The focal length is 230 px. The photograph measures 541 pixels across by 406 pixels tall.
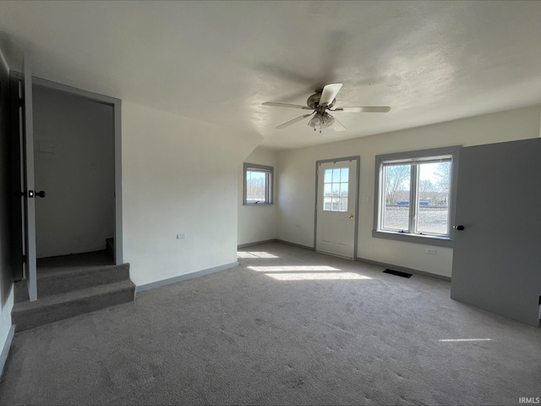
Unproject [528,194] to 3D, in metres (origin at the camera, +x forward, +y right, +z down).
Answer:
(2.46, 2.75, -0.09)

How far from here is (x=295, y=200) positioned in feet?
19.4

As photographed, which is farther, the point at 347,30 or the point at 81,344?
the point at 81,344

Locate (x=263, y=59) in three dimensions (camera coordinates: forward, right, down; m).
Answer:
(1.96, -0.06, -1.22)

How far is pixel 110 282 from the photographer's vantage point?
287cm

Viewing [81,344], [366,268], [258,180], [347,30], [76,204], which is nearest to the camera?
[347,30]

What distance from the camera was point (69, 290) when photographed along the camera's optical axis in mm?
2613

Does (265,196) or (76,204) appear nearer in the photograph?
(76,204)

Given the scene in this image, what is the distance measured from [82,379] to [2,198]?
5.60ft

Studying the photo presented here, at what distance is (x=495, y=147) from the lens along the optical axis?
8.70 ft

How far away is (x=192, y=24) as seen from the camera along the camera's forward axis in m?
1.57

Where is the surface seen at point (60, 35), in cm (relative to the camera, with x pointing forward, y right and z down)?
(169, -154, -123)

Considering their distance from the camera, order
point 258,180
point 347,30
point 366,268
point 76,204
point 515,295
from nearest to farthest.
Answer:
1. point 347,30
2. point 515,295
3. point 76,204
4. point 366,268
5. point 258,180

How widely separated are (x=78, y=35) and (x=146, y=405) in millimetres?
2590

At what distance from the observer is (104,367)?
1.76 metres

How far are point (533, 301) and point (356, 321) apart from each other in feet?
6.09

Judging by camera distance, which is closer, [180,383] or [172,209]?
[180,383]

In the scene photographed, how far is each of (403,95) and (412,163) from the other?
1.76 meters

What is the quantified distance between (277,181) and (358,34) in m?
4.73

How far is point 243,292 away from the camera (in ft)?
10.3

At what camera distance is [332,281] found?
358 cm

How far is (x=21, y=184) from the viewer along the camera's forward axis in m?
2.34

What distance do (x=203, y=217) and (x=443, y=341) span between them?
3.34 m
